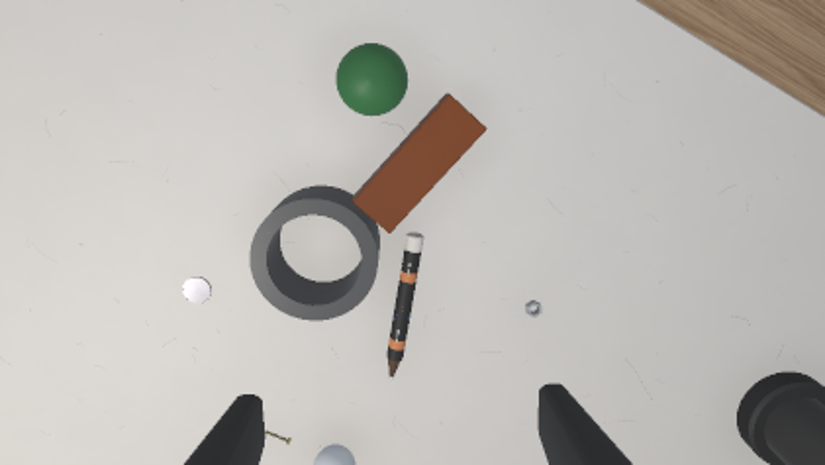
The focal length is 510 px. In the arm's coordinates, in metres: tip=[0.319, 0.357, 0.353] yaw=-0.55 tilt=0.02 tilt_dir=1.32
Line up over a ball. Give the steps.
Ball: pixel (371, 79)
Going straight down, the gripper lands at: (398, 180)
Error right in the image ≈ -0.018 m
Error up in the image ≈ 0.081 m
Image right, in the arm's axes = (cos(yaw), sin(yaw)) = (cos(-0.55), sin(-0.55)) = (0.853, -0.523)
Image up, in the arm's axes = (-sin(yaw), cos(yaw)) = (0.523, 0.853)
Move = error right × image right + error up × image up = -0.018 × (0.853, -0.523) + 0.081 × (0.523, 0.853) = (0.027, 0.079) m
Target = tip + move = (0.319, 0.357) + (0.027, 0.079) = (0.346, 0.436) m
Distance to move = √(0.027² + 0.079²) = 0.083 m
Already lined up (within 0.02 m)? 0.083 ≥ 0.02, so no
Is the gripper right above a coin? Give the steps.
Coin: pixel (196, 289)
Going straight down, the gripper lands at: (398, 180)
Error right in the image ≈ -0.183 m
Error up in the image ≈ -0.101 m
Image right, in the arm's axes = (cos(yaw), sin(yaw)) = (cos(-0.55), sin(-0.55)) = (0.853, -0.523)
Image up, in the arm's axes = (-sin(yaw), cos(yaw)) = (0.523, 0.853)
Move = error right × image right + error up × image up = -0.183 × (0.853, -0.523) + (-0.101) × (0.523, 0.853) = (-0.209, 0.010) m
Target = tip + move = (0.319, 0.357) + (-0.209, 0.010) = (0.110, 0.367) m
Distance to move = √((-0.209)² + 0.010²) = 0.209 m
Lined up (within 0.02 m)? 0.209 ≥ 0.02, so no
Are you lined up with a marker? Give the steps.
Marker: pixel (404, 301)
Going straight down, the gripper lands at: (398, 180)
Error right in the image ≈ 0.003 m
Error up in the image ≈ -0.112 m
Image right, in the arm's axes = (cos(yaw), sin(yaw)) = (cos(-0.55), sin(-0.55)) = (0.853, -0.523)
Image up, in the arm's axes = (-sin(yaw), cos(yaw)) = (0.523, 0.853)
Move = error right × image right + error up × image up = 0.003 × (0.853, -0.523) + (-0.112) × (0.523, 0.853) = (-0.056, -0.097) m
Target = tip + move = (0.319, 0.357) + (-0.056, -0.097) = (0.263, 0.260) m
Distance to move = √((-0.056)² + (-0.097)²) = 0.112 m
Lined up (within 0.02 m)? 0.112 ≥ 0.02, so no
